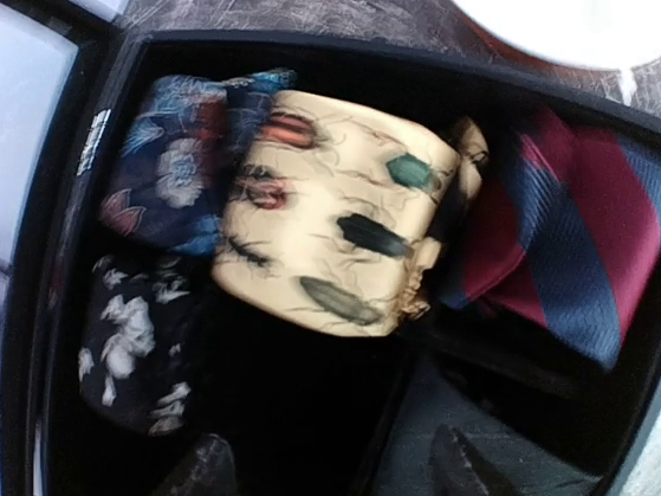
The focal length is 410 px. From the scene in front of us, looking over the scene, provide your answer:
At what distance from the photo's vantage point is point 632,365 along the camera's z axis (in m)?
0.096

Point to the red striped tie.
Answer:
[570,237]

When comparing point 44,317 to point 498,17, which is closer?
point 498,17

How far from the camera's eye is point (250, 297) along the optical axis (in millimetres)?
117

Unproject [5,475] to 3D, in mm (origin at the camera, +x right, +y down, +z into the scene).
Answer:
(-192, 137, 160)

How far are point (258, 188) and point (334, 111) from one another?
0.106ft

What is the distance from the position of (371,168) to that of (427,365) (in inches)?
2.57

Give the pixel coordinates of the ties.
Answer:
(174, 166)

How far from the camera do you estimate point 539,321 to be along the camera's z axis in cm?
9.4

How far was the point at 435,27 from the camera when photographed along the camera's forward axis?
0.192m

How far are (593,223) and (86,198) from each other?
0.195m

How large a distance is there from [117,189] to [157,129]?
31mm

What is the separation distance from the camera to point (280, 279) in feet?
0.382

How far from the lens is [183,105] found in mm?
141

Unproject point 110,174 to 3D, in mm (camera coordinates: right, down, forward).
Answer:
(-97, -32, 159)

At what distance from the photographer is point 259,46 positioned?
0.139 metres

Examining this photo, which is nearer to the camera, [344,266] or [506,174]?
[506,174]

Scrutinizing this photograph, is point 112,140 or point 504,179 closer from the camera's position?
point 504,179

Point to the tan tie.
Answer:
(334, 219)

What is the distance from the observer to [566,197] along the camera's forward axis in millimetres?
97
